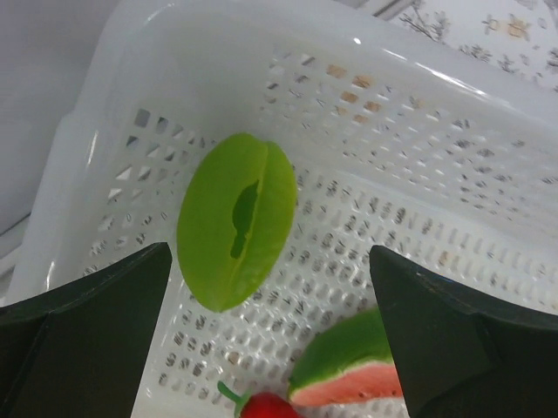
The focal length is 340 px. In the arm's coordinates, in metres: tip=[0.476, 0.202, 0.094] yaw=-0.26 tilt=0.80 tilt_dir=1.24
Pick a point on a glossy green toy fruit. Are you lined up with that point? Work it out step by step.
Glossy green toy fruit: at (237, 212)
Where the gripper would land, going straight down: (266, 244)
Offset right in the image ≈ -0.015 m
Offset up in the image ≈ 0.017 m
Image right, in the arm's axes = (cos(yaw), sin(yaw)) = (cos(-0.26), sin(-0.26)) = (0.966, -0.257)
Image up, in the arm's axes = (-sin(yaw), cos(yaw)) = (0.257, 0.966)
Move = offset right × image right + offset up × image up = -0.015 × (0.966, -0.257) + 0.017 × (0.257, 0.966) = (-0.010, 0.020) m
Goal = tip + move = (0.476, 0.202) + (-0.010, 0.020) = (0.466, 0.222) m
Length of the move = √((-0.010)² + 0.020²) = 0.022 m
Lined up (within 0.02 m)? 0.022 ≥ 0.02, so no
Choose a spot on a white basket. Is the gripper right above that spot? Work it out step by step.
White basket: at (421, 150)
Where the gripper would land, going straight down: (266, 244)
Offset right in the image ≈ 0.070 m
Offset up in the image ≈ 0.047 m
Image right, in the arm's axes = (cos(yaw), sin(yaw)) = (cos(-0.26), sin(-0.26)) = (0.966, -0.257)
Image up, in the arm's axes = (-sin(yaw), cos(yaw)) = (0.257, 0.966)
Move = offset right × image right + offset up × image up = 0.070 × (0.966, -0.257) + 0.047 × (0.257, 0.966) = (0.080, 0.027) m
Goal = tip + move = (0.476, 0.202) + (0.080, 0.027) = (0.556, 0.229) m
Length of the move = √(0.080² + 0.027²) = 0.084 m
Lined up (within 0.02 m)? 0.084 ≥ 0.02, so no
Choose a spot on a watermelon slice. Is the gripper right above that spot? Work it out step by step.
Watermelon slice: at (345, 366)
Where the gripper would land, going straight down: (266, 244)
Offset right in the image ≈ 0.045 m
Offset up in the image ≈ -0.072 m
Image right, in the arm's axes = (cos(yaw), sin(yaw)) = (cos(-0.26), sin(-0.26)) = (0.966, -0.257)
Image up, in the arm's axes = (-sin(yaw), cos(yaw)) = (0.257, 0.966)
Move = offset right × image right + offset up × image up = 0.045 × (0.966, -0.257) + (-0.072) × (0.257, 0.966) = (0.025, -0.081) m
Goal = tip + move = (0.476, 0.202) + (0.025, -0.081) = (0.501, 0.121) m
Length of the move = √(0.025² + (-0.081)²) = 0.085 m
Lined up (within 0.02 m)? 0.085 ≥ 0.02, so no
